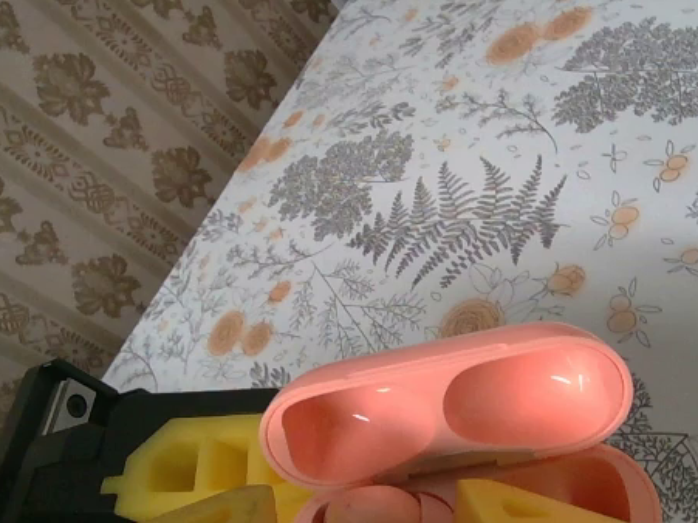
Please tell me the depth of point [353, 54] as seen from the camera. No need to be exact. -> 60 centimetres
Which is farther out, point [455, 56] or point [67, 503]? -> point [455, 56]
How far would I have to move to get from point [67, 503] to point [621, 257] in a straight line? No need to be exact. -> 26 centimetres
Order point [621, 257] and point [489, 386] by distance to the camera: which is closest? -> point [489, 386]
